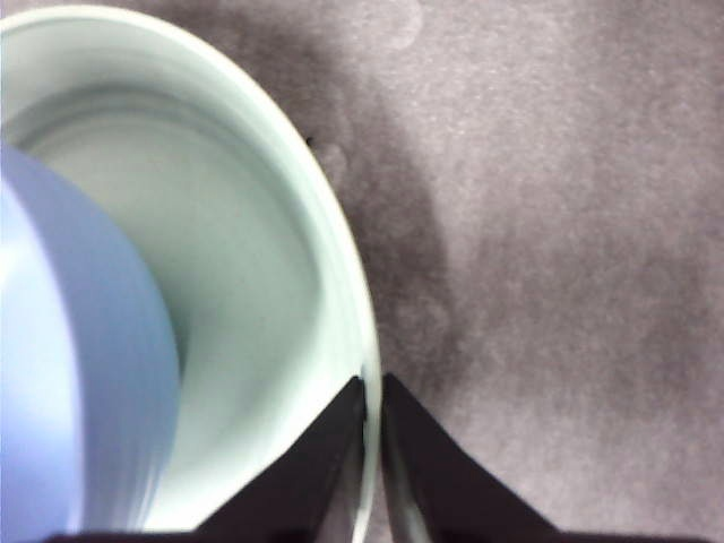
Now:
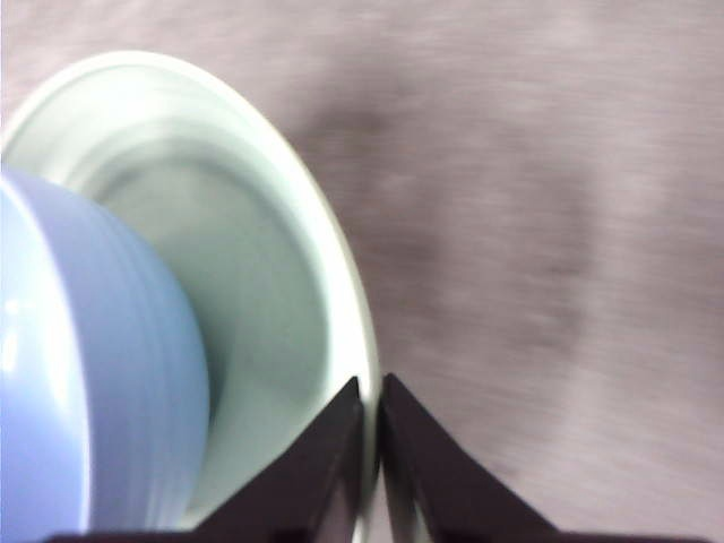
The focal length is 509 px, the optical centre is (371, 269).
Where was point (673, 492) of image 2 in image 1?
hidden
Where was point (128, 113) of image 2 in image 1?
out of view
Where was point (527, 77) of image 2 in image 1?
out of view
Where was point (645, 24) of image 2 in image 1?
out of view
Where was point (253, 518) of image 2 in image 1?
on the gripper
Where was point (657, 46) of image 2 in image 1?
out of view
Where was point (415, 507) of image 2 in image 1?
on the gripper
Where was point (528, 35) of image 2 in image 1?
out of view
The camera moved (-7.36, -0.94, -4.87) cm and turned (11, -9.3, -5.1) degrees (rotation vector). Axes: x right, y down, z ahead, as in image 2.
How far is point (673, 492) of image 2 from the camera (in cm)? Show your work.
Same point in image 1: hidden, so can't triangulate
Estimated depth ≈ 17.2 cm
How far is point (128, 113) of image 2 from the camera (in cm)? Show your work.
Same point in image 1: out of view, so can't triangulate
Estimated depth ≈ 16.8 cm
